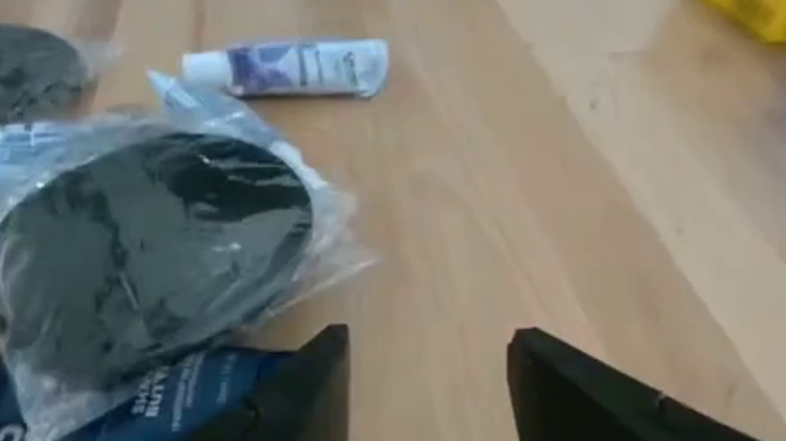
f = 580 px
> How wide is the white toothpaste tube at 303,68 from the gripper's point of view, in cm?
About 2.5 cm
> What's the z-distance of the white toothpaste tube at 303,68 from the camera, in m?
About 0.274 m
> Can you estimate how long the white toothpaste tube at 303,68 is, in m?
About 0.096 m
